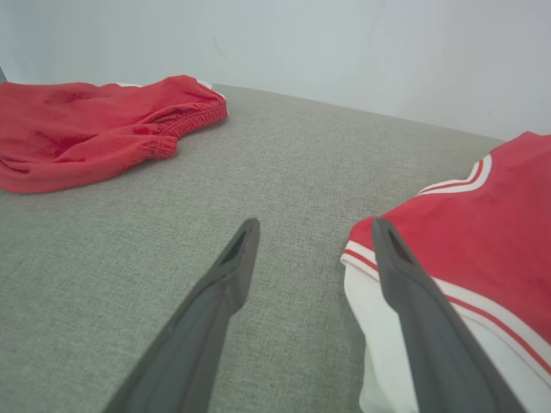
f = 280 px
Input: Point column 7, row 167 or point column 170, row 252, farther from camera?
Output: point column 7, row 167
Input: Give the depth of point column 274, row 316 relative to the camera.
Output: 166 mm
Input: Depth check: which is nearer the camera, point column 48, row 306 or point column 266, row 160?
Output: point column 48, row 306
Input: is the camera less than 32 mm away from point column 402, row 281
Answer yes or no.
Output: no
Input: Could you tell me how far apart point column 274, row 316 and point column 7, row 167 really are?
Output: 249 mm
